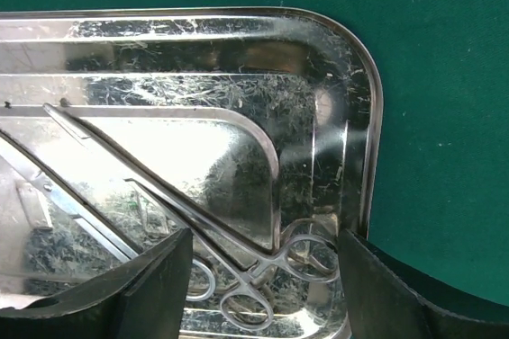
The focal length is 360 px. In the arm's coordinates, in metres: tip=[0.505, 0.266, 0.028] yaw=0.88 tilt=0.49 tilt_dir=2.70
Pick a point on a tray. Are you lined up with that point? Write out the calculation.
Tray: pixel (251, 106)
Spot straight below the gripper: (266, 227)
Gap right in the image ≈ -0.005 m
Gap up in the image ≈ 0.053 m
Image right, in the arm's axes = (cos(yaw), sin(yaw)) = (cos(0.88), sin(0.88)) = (0.637, 0.771)
Image up, in the arm's axes = (-sin(yaw), cos(yaw)) = (-0.771, 0.637)
Move = gap right × image right + gap up × image up = -0.005 × (0.637, 0.771) + 0.053 × (-0.771, 0.637) = (-0.044, 0.030) m
Target = tip + move = (0.505, 0.266) + (-0.044, 0.030) = (0.461, 0.296) m
Distance to move = √((-0.044)² + 0.030²) = 0.053 m
Lined up (within 0.02 m)? 0.053 ≥ 0.02, so no
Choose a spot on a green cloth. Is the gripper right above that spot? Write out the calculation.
Green cloth: pixel (457, 41)
Spot straight below the gripper: (266, 227)
Gap right in the image ≈ 0.065 m
Gap up in the image ≈ 0.076 m
Image right, in the arm's axes = (cos(yaw), sin(yaw)) = (cos(0.88), sin(0.88)) = (0.637, 0.771)
Image up, in the arm's axes = (-sin(yaw), cos(yaw)) = (-0.771, 0.637)
Move = gap right × image right + gap up × image up = 0.065 × (0.637, 0.771) + 0.076 × (-0.771, 0.637) = (-0.017, 0.099) m
Target = tip + move = (0.505, 0.266) + (-0.017, 0.099) = (0.488, 0.365) m
Distance to move = √((-0.017)² + 0.099²) = 0.100 m
Lined up (within 0.02 m)? 0.100 ≥ 0.02, so no
